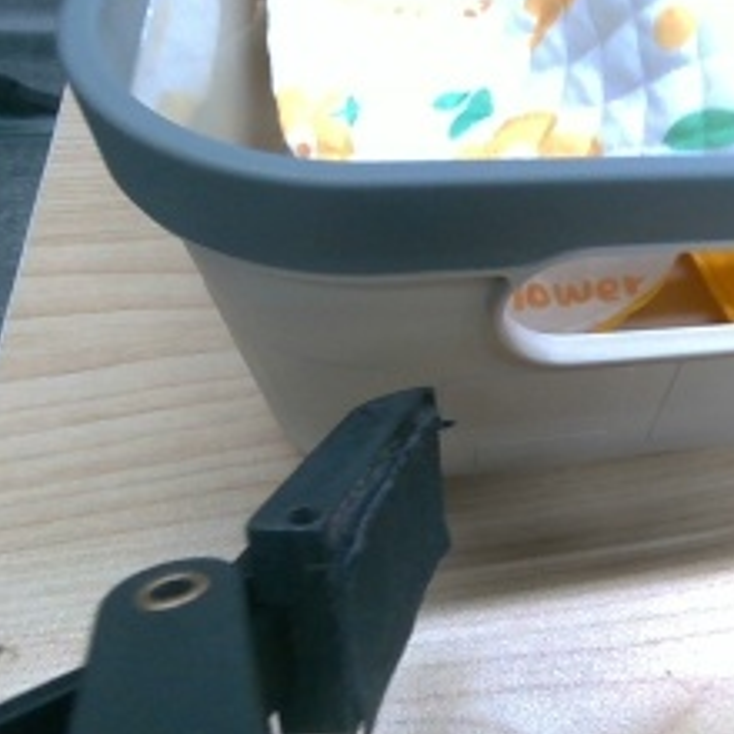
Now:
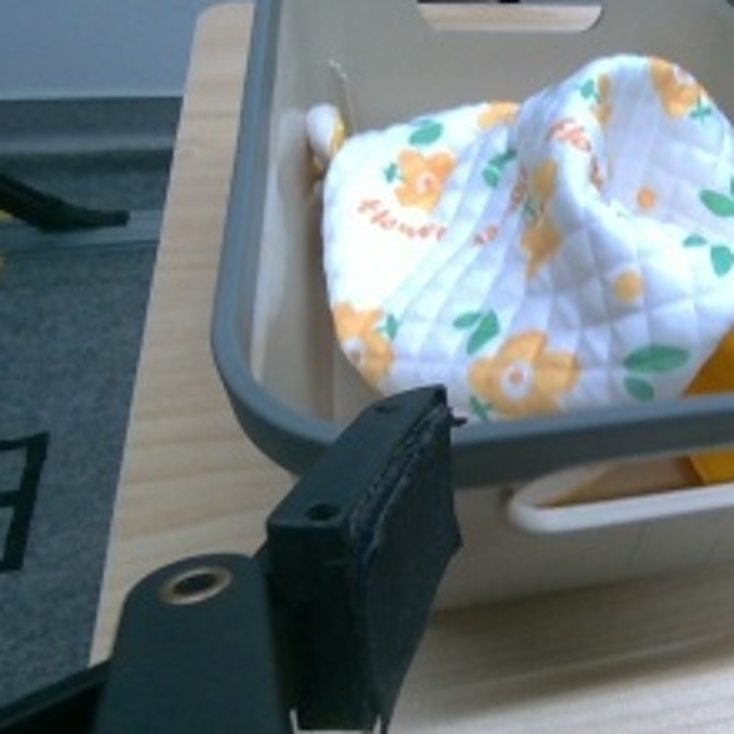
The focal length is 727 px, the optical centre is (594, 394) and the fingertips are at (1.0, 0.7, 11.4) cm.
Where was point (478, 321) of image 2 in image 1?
[466, 101]
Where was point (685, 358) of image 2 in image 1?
out of view
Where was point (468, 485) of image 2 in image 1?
[442, 261]
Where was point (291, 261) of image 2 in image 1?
[225, 44]
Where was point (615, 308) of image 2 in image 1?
[655, 61]
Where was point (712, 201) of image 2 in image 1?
out of view
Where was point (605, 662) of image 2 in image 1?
[615, 552]
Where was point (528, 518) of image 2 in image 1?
[527, 342]
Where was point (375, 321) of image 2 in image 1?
[330, 105]
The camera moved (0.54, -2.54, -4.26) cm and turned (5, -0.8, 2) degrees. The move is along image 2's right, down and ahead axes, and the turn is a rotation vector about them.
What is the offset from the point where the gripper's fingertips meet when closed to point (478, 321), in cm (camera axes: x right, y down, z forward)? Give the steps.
In image 1: (466, 101)
Lens distortion: small
With the camera's turn undone = (466, 101) rotated by (-5, 0.8, -2) degrees = (471, 177)
Parallax in y = 177 - 321 = -144 px
Pixels from centre = 177 - 394 = -217 px
Depth = (focal length * move down - pixels from centre * move ahead) / parallax = (727 * (-2.54) - (-217) * (-4.26)) / (-144) = (-1846.58 - 924.42) / (-144) = -2771 / (-144) = 19.2 cm
Right of the camera = (x - centre x) * depth / focal length = (478 - 594) * 19.2 / 727 = -3.1 cm
Down from the camera = (y - centre y) * depth / focal length = (321 - 394) * 19.2 / 727 = -1.9 cm
From the fingertips = (right, down, depth) - fingertips = (-3.1, -1.9, 19.2) - (1.0, 0.7, 11.4) = (-4.1, -2.6, 7.8) cm
Between the fingers? no
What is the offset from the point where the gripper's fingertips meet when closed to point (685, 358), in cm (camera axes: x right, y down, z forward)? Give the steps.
In image 1: out of view, so can't triangulate
Depth ≈ 16.3 cm
Right of the camera = (x - centre x) * depth / focal length = (685 - 594) * 16.3 / 727 = 2.0 cm
Down from the camera = (y - centre y) * depth / focal length = (358 - 394) * 16.3 / 727 = -0.8 cm
From the fingertips = (right, down, depth) - fingertips = (2.0, -0.8, 16.3) - (1.0, 0.7, 11.4) = (1.0, -1.5, 4.9) cm
Between the fingers? no
